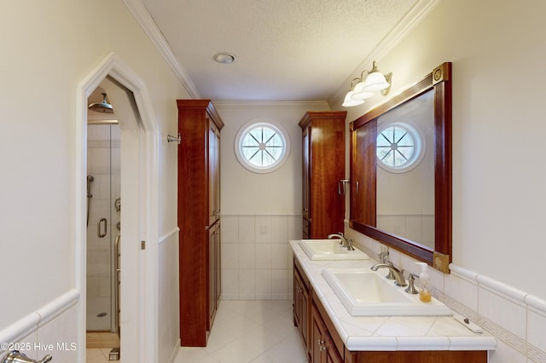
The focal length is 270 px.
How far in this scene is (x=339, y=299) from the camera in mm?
1389

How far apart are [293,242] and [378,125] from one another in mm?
1320

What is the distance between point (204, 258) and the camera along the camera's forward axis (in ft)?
8.04

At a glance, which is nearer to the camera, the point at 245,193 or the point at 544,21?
the point at 544,21

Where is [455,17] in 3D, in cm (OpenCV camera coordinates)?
(85, -77, 128)

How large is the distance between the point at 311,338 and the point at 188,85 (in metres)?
2.46

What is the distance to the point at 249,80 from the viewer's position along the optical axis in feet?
8.84

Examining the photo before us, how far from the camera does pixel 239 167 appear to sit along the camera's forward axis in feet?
11.3

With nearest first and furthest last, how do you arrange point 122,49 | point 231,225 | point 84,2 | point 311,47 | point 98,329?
1. point 84,2
2. point 122,49
3. point 311,47
4. point 98,329
5. point 231,225

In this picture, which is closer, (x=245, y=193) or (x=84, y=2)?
(x=84, y=2)

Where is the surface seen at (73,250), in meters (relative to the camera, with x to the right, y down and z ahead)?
(-0.76, 0.27, 1.05)

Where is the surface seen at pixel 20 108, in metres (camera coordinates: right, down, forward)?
(-0.74, -0.21, 0.81)

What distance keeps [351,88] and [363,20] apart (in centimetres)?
65

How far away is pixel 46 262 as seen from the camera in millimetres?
913

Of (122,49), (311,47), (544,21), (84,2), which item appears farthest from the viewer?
(311,47)

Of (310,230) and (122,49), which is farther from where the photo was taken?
(310,230)

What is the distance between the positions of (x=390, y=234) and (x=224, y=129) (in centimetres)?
237

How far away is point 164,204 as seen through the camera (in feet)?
6.77

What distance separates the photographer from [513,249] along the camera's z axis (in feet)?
3.21

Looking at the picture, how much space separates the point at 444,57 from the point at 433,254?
3.23ft

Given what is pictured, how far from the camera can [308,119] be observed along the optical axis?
9.67 feet

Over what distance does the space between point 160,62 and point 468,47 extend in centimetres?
188

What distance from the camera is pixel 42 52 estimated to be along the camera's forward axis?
0.88 m
